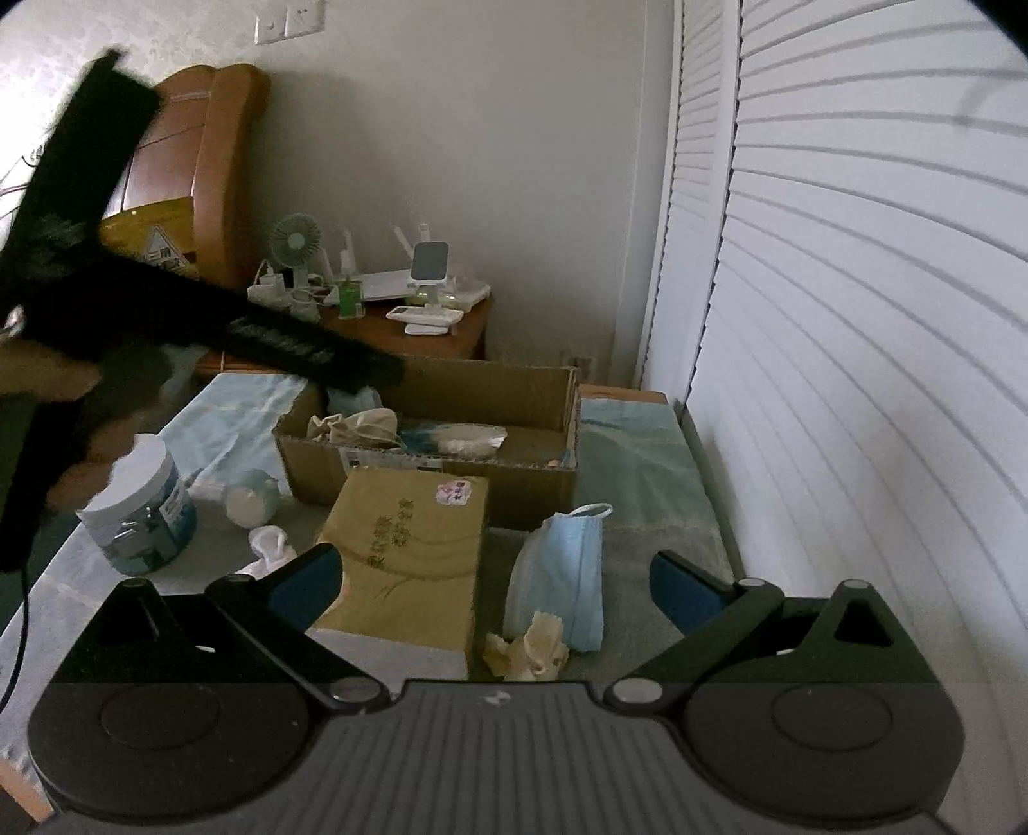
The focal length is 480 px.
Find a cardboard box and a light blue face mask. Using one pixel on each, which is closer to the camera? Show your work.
Cardboard box: pixel (533, 404), depth ~ 42.7 cm
Light blue face mask: pixel (558, 566), depth ~ 27.4 cm
Comparison: 27.4 < 42.7
Closer to the camera: light blue face mask
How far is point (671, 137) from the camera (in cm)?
70.9
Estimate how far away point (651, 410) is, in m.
0.485
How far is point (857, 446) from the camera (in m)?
0.199
